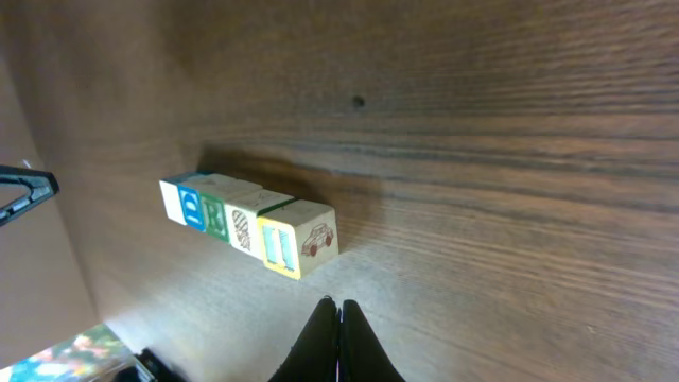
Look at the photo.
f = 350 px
- the cube located at <298, 227> width across: 1.5 in.
- range to the cube located at <298, 227>: 6.5 in.
